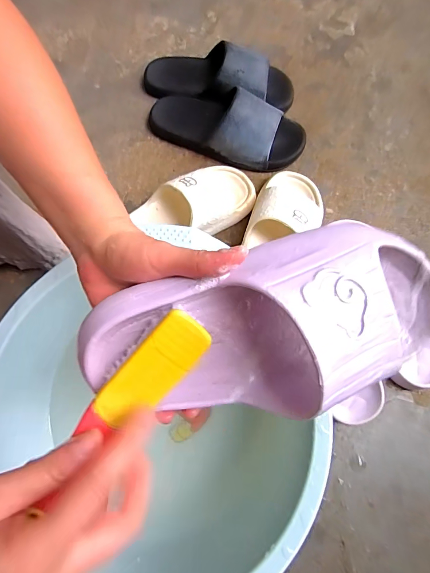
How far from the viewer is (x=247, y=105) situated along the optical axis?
516 millimetres

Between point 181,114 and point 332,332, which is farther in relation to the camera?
point 181,114

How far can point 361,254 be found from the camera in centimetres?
22.2

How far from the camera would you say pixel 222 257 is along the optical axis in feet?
0.682

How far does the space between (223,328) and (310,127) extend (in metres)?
0.495

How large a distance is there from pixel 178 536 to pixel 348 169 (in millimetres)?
572

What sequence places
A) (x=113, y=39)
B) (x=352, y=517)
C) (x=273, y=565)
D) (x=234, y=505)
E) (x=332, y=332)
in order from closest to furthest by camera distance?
(x=332, y=332) < (x=273, y=565) < (x=234, y=505) < (x=352, y=517) < (x=113, y=39)

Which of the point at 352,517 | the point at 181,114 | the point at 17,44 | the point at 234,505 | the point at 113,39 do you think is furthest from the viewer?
the point at 113,39

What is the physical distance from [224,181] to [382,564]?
1.818ft

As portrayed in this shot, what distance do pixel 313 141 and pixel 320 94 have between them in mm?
104

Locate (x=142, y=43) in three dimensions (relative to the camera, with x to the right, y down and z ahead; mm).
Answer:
(-144, -481, 645)

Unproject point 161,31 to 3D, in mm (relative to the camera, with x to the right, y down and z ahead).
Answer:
(-107, -510, 651)

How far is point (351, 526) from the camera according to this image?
444 millimetres

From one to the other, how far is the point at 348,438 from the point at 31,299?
0.434m

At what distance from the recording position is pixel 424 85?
61.3cm

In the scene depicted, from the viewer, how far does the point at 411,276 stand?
0.252 metres

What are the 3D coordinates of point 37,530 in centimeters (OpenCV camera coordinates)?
(-8.4, 11.5, 16.6)

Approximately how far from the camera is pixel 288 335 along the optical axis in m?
0.249

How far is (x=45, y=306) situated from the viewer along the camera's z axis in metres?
0.421

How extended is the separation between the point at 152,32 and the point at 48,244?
52.1 centimetres

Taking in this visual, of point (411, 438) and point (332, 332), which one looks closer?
point (332, 332)

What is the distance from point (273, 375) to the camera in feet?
0.805
